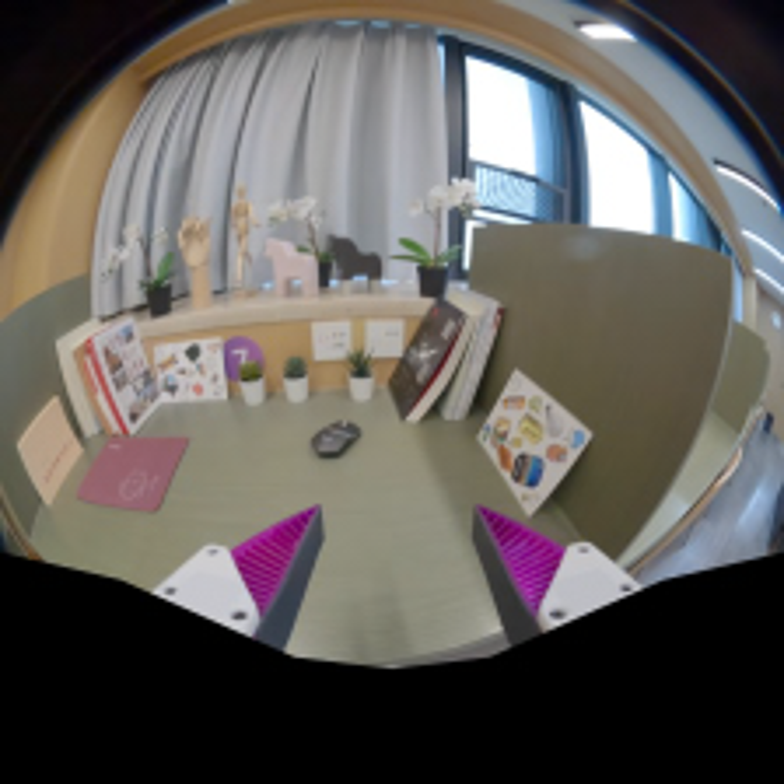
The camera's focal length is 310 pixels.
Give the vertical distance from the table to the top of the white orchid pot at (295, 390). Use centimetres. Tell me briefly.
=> The top of the white orchid pot at (295, 390) is 5.4 centimeters above the table.
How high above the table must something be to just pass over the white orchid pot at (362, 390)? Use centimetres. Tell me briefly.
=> The top of the white orchid pot at (362, 390) is 5.0 centimeters above the table.
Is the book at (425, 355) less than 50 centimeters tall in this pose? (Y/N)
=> Y.
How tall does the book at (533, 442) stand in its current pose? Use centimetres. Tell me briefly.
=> In this pose, the height of the book at (533, 442) is 12.8 centimeters.
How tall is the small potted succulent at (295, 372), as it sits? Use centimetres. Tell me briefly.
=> The small potted succulent at (295, 372) stands 8.9 centimeters high.
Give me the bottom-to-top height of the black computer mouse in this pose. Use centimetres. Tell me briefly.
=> In this pose, the height of the black computer mouse is 2.8 centimeters.
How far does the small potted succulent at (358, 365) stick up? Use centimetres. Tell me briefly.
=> In this pose, the height of the small potted succulent at (358, 365) is 9.8 centimeters.
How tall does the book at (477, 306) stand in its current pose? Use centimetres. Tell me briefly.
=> The book at (477, 306) rises 23.7 centimeters from the table.
